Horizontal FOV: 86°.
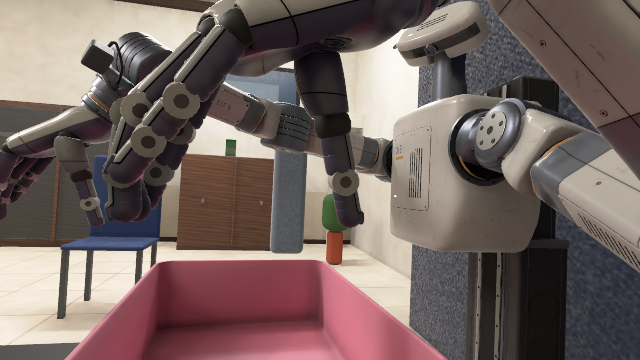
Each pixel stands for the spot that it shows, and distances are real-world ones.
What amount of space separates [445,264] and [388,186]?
2.647 metres

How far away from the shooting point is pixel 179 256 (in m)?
4.667

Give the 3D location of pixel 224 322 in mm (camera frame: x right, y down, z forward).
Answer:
(-184, 274, 660)

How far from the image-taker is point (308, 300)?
70.4 centimetres

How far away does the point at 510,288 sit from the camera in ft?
2.176

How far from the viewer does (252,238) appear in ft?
17.512

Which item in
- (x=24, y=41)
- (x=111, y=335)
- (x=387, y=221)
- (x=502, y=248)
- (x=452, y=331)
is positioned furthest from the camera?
(x=24, y=41)

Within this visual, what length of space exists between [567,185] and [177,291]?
626 millimetres

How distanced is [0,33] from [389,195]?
259.28 inches

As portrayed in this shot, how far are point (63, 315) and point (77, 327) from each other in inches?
9.45

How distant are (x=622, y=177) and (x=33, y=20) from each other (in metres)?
7.619

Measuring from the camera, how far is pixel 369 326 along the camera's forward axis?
0.456 meters

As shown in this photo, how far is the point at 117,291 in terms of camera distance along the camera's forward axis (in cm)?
307.6

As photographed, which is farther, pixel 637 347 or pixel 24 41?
pixel 24 41

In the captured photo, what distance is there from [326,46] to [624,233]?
10.97 inches

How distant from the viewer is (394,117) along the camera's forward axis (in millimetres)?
4683

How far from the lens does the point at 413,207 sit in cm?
65.5

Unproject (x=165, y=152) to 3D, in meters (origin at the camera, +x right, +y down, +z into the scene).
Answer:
(-0.082, -0.015, 0.181)

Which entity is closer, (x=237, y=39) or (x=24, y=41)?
(x=237, y=39)

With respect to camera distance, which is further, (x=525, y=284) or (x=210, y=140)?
(x=210, y=140)

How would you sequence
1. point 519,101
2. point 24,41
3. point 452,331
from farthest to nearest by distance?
point 24,41 → point 452,331 → point 519,101

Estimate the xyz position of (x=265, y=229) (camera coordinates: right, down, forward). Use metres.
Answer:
(-0.855, 0.777, 5.379)

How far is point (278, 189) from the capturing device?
3.073m
